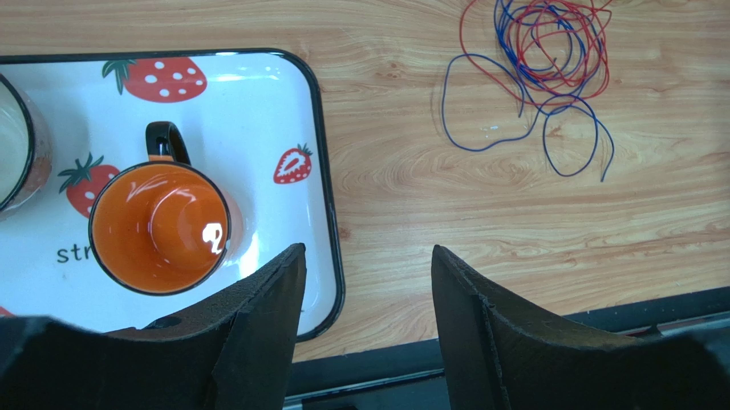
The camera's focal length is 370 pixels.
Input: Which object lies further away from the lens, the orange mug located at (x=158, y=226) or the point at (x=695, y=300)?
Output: the point at (x=695, y=300)
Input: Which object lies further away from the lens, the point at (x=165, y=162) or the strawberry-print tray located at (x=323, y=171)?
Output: the strawberry-print tray located at (x=323, y=171)
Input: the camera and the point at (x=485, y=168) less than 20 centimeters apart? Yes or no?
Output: No.
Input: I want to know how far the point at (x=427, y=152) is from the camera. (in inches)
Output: It's 14.9 inches away.
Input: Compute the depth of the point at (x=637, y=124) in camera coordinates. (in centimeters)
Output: The point at (x=637, y=124) sits about 43.7 centimeters away.
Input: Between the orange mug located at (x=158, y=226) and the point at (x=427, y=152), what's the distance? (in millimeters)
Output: Straight line: 258 millimeters.
